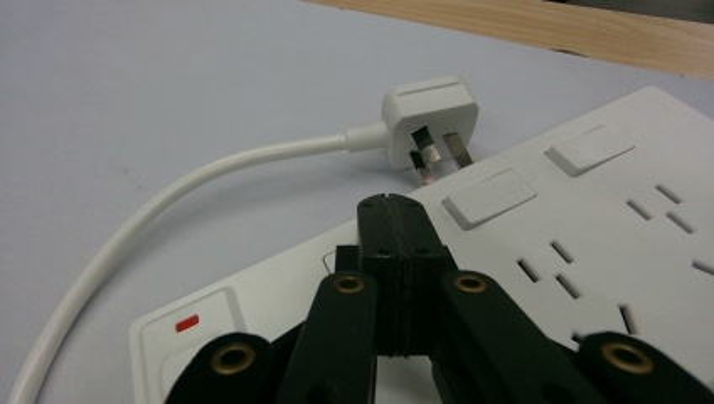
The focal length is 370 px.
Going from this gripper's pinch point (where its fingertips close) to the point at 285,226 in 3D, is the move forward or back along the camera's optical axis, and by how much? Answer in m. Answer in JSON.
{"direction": "forward", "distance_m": 0.043}

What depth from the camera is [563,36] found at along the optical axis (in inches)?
10.01

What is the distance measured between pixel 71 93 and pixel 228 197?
0.150 meters

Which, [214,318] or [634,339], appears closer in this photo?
[634,339]

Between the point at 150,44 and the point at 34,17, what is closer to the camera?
the point at 150,44

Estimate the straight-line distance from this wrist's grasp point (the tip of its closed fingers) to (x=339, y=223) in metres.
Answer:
0.045

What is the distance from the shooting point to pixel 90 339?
13.3cm

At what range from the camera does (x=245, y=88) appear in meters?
0.216

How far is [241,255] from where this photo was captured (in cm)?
14.9

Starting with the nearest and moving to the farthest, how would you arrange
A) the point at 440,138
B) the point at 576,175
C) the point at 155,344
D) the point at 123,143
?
1. the point at 155,344
2. the point at 576,175
3. the point at 440,138
4. the point at 123,143

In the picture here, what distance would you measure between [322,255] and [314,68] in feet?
0.477

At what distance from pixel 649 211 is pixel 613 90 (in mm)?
102

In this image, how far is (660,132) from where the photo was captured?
0.134 metres

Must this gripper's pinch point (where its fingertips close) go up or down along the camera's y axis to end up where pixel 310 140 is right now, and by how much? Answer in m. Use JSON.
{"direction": "up", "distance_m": 0.034}

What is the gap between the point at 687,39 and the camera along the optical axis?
239 millimetres

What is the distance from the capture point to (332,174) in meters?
0.171

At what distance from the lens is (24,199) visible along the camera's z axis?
0.178 m

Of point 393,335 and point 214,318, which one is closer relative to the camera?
point 393,335

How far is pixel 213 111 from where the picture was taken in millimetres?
206

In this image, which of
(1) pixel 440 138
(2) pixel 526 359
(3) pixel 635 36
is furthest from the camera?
(3) pixel 635 36

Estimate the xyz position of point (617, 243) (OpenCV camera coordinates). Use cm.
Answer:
(7.9, 1.2, 11.0)

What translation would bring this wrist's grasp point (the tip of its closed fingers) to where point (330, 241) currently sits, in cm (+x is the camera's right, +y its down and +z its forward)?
(-1.7, 0.4, 0.7)

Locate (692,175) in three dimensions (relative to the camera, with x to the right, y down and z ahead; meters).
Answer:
(0.113, -0.009, 0.122)

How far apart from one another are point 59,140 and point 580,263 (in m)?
0.256

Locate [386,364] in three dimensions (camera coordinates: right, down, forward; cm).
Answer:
(0.7, 3.6, 8.0)

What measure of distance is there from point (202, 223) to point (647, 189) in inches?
6.66

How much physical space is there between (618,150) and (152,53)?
10.80 inches
